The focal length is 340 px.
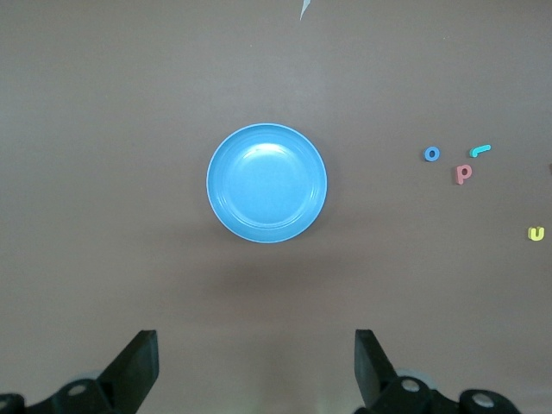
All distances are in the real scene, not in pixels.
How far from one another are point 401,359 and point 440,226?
265mm

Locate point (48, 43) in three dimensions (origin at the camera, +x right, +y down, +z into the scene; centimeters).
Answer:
(-36.3, -26.4, 52.3)

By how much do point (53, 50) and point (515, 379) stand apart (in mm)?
1013

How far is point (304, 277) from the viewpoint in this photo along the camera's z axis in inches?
23.70

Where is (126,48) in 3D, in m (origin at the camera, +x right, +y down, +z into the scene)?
(-0.242, -0.258, 0.526)

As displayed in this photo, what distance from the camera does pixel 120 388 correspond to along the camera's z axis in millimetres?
116

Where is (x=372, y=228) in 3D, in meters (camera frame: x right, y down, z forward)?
(0.165, 0.031, 0.589)

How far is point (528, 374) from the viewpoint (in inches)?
25.49

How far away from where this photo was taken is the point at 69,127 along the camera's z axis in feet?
1.79

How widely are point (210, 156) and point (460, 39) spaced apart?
0.45 metres

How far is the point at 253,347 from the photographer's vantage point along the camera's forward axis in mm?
625

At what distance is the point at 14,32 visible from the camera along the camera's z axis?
1.705 feet

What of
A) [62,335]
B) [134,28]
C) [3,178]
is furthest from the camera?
[62,335]

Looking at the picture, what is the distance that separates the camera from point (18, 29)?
519 mm

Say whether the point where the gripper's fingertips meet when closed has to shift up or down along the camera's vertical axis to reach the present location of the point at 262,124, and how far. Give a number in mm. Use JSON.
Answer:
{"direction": "up", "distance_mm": 199}

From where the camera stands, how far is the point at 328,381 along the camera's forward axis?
0.64m

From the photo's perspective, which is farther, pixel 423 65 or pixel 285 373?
pixel 285 373

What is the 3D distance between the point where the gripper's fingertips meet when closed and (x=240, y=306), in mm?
463

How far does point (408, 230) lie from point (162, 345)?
497 millimetres

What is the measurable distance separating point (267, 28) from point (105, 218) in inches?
16.38

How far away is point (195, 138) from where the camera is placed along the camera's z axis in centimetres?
55.4

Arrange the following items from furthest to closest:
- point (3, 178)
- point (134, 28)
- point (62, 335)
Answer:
point (62, 335) > point (3, 178) > point (134, 28)

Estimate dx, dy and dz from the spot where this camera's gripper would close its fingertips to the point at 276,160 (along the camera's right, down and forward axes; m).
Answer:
(0.007, -0.146, 0.395)

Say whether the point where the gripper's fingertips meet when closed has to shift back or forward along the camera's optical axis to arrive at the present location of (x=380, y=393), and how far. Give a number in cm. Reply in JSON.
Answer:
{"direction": "back", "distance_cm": 5.3}

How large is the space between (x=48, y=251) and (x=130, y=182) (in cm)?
19.6

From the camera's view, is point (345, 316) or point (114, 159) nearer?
point (114, 159)

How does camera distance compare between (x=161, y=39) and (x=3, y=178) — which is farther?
(x=3, y=178)
